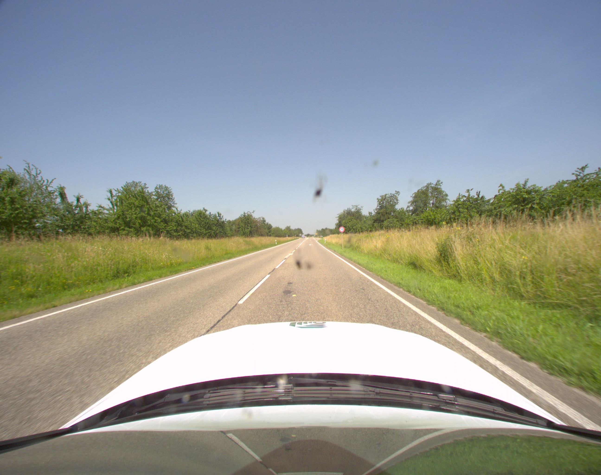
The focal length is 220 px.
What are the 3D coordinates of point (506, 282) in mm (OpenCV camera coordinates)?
(5155, 1167, 5739)

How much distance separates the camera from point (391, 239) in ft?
53.8

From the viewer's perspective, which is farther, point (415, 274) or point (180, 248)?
point (180, 248)

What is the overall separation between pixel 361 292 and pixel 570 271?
4.26 m

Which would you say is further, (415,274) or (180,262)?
(180,262)

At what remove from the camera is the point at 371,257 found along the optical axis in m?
14.7

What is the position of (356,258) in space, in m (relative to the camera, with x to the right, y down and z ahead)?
(3.15, 1.36, 13.77)

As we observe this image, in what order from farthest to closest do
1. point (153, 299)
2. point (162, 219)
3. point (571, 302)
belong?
point (162, 219)
point (153, 299)
point (571, 302)

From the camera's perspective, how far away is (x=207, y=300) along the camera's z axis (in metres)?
5.70

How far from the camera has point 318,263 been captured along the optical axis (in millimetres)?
12816

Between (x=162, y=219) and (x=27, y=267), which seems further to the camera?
(x=162, y=219)

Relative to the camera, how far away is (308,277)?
8507 mm

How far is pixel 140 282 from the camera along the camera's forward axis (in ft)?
26.6

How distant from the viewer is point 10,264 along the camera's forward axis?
7.21 m

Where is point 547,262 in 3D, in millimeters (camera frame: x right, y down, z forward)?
(5236, 563, 4853)

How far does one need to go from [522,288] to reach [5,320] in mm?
10963

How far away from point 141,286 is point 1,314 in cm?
301

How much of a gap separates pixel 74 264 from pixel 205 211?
52.9m

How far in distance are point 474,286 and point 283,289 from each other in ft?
17.3

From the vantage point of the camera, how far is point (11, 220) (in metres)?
12.7

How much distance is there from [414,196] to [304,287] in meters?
48.4

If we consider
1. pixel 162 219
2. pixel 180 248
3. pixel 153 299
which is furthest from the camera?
pixel 162 219

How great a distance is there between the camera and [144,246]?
45.9 feet
